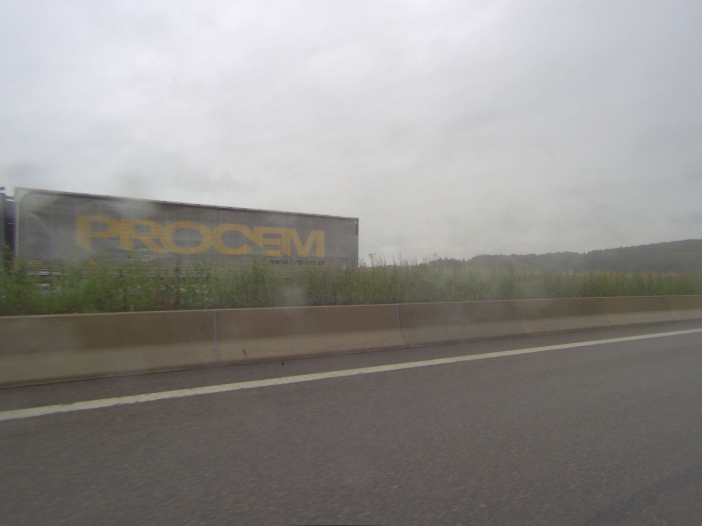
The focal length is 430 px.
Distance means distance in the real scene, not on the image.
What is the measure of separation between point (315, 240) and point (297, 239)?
3.12ft

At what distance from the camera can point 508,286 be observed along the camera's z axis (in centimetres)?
1134

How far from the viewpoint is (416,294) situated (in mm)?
9439

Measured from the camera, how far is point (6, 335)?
5.25m

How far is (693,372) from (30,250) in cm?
1796

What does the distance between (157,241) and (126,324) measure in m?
11.6

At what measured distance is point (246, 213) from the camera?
1840 cm

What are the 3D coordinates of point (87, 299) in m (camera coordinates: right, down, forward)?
(-3.95, 0.53, 6.37)

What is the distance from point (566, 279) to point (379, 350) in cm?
667

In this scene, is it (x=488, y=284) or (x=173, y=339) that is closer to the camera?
(x=173, y=339)

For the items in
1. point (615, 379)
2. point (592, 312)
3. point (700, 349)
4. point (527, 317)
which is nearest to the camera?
point (615, 379)

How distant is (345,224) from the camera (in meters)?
21.0

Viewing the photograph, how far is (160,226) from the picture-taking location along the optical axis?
16.6 m

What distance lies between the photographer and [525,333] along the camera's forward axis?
10113 mm

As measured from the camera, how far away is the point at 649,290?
15.2 m

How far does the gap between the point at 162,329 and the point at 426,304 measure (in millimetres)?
5098

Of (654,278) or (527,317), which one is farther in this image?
(654,278)

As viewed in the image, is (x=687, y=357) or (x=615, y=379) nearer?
(x=615, y=379)

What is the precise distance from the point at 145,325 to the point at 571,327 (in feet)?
32.1

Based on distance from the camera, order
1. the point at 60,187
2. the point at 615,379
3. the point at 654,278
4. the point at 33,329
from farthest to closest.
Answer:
1. the point at 654,278
2. the point at 60,187
3. the point at 615,379
4. the point at 33,329

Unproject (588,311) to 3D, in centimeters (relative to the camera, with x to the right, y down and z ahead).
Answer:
(638, 126, 1176)

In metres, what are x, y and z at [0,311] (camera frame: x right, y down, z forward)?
(-4.99, 0.67, 6.01)

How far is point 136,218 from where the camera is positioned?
636 inches
